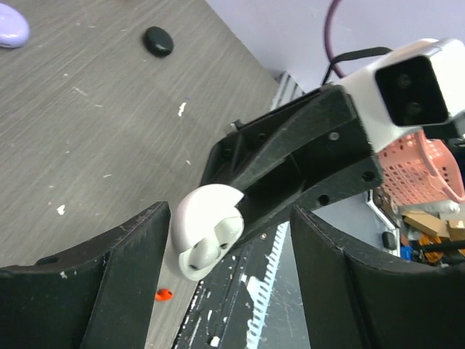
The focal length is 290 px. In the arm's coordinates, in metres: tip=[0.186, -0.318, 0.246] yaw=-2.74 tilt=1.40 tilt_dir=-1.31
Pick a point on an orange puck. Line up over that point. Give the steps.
Orange puck: at (163, 294)
Where the gripper would land: (228, 208)
Gap right in the image ≈ 0.078 m, after correcting for the viewing angle (in raw pixels, the point is left of the landing spot)
Gap up in the image ≈ -0.028 m
Image right, in the arm's axes = (cos(yaw), sin(yaw)) = (cos(-2.74), sin(-2.74)) = (-0.920, -0.391)
Image up, in the arm's axes = (-sin(yaw), cos(yaw)) = (0.391, -0.920)
Move = gap right · image right + gap up · image up = 0.078 · (-0.920, -0.391) + (-0.028) · (0.391, -0.920) = (-0.083, -0.005) m
New position = tip + move = (0.186, -0.318) + (-0.083, -0.005) = (0.103, -0.323) m
Length of the move = √((-0.083)² + (-0.005)²) = 0.083 m
Lined up to begin with (within 0.02 m)? 0.083 ≥ 0.02, so no
